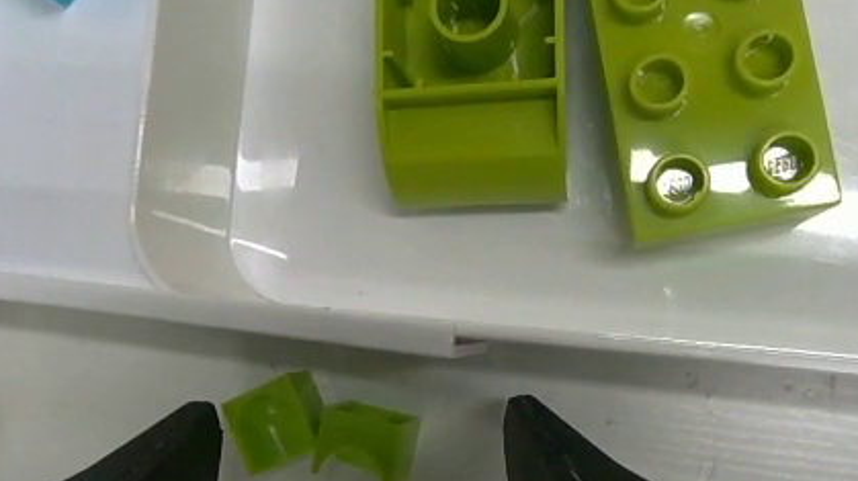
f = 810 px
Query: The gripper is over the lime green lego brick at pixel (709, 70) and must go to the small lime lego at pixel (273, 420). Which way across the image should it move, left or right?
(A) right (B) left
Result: B
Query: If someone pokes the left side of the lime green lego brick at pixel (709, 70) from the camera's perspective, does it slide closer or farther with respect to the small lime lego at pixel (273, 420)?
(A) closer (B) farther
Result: B
